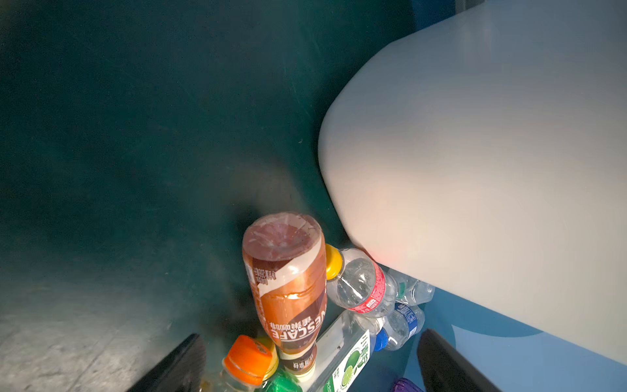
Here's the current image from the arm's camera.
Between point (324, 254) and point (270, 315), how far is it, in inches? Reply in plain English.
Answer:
Between point (270, 315) and point (324, 254), the distance is 2.0 in.
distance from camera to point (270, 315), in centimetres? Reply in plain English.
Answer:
The distance between the lens and point (270, 315) is 14.4 cm.
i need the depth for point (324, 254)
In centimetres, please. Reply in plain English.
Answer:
Relative to the camera, point (324, 254) sits at a depth of 14.8 cm.
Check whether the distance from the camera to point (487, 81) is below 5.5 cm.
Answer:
Nope.
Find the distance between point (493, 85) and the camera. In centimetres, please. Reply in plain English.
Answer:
The distance between the lens and point (493, 85) is 11.4 cm.
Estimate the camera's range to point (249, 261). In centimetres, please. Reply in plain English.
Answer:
Seen from the camera, point (249, 261) lies at a depth of 13.5 cm.
